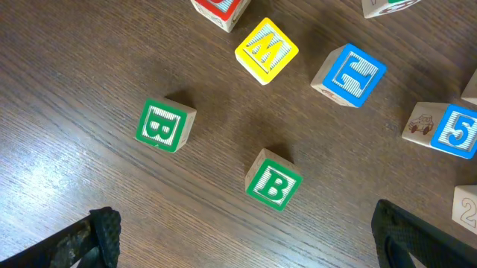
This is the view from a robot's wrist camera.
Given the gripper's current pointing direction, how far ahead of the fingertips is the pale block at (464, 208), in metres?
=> 0.071
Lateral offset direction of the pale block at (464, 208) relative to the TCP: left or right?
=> right
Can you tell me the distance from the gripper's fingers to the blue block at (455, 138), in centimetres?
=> 15.8
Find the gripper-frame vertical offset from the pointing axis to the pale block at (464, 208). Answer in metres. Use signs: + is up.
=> -0.061
